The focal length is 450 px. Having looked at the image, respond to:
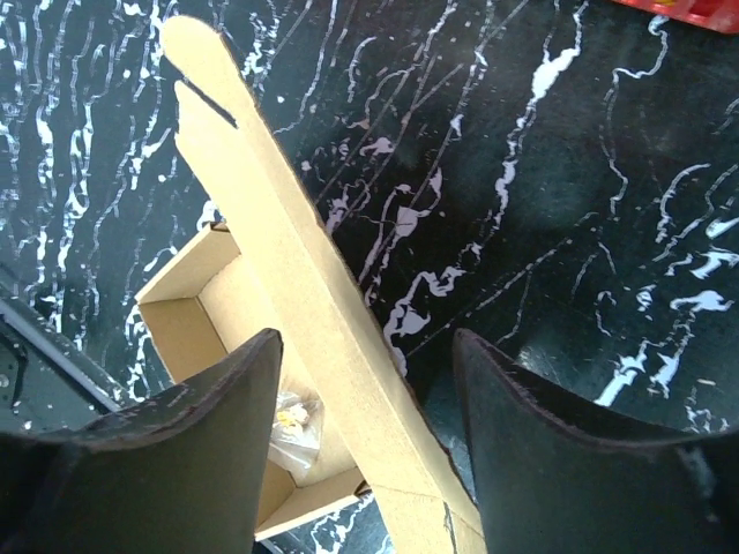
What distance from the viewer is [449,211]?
10.35 inches

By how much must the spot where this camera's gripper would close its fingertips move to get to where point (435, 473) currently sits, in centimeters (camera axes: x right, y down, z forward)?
(2.4, 5.0, 1.3)

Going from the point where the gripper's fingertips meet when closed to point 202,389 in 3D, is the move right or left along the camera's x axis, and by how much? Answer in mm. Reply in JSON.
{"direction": "left", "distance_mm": 33}

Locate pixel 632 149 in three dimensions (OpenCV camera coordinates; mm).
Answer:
(127, -65, 220)

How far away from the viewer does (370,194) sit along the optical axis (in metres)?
0.283

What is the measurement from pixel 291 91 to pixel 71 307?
12.17 inches

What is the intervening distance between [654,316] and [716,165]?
2.98 inches

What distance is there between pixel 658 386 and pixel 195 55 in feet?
0.847

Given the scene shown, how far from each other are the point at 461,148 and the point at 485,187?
26 mm

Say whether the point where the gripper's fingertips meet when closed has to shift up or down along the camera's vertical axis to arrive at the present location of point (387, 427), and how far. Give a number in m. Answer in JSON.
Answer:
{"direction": "down", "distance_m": 0.039}

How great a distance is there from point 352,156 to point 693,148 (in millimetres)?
180

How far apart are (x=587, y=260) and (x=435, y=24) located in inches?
6.11

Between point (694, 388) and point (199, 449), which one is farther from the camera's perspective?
point (694, 388)

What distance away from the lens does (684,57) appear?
0.680 feet

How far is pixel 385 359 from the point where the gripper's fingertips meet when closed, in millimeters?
23

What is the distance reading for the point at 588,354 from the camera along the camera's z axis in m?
0.240

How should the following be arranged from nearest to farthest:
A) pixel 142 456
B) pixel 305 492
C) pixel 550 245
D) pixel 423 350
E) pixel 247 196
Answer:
pixel 142 456, pixel 247 196, pixel 550 245, pixel 423 350, pixel 305 492

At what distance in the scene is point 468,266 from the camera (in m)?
0.262

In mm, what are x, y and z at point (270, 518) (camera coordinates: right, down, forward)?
(-69, 159, 302)

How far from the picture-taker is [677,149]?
0.698 feet

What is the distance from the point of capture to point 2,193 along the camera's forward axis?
45.6 cm

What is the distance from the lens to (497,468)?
0.096 meters

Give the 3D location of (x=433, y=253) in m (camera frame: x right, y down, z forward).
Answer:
(0.035, -0.017, 0.270)

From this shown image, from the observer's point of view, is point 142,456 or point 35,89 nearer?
point 142,456

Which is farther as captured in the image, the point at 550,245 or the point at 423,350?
the point at 423,350

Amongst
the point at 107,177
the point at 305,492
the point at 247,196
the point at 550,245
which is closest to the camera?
the point at 247,196

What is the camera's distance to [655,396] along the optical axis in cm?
22.8
